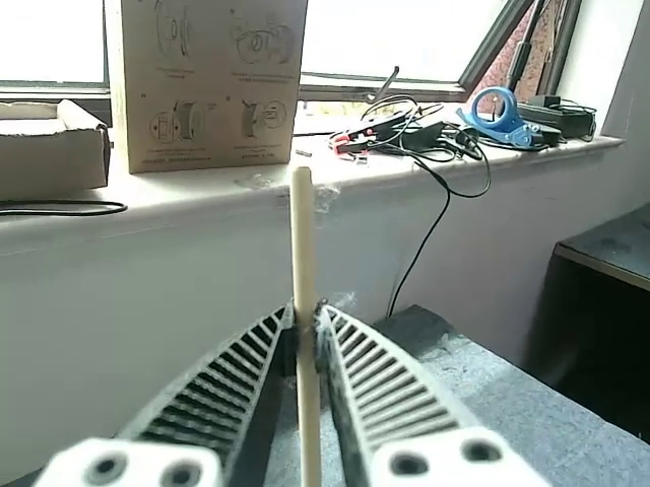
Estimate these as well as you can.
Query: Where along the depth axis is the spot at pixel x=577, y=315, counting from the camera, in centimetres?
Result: 150 cm
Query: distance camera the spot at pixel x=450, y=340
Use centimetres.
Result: 70 cm
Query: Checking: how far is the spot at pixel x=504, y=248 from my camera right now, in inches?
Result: 38 in
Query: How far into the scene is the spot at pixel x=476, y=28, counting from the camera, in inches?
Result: 42 in
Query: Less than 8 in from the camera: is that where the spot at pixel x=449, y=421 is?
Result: Yes
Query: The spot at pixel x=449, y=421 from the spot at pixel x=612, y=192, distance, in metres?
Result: 1.45 m
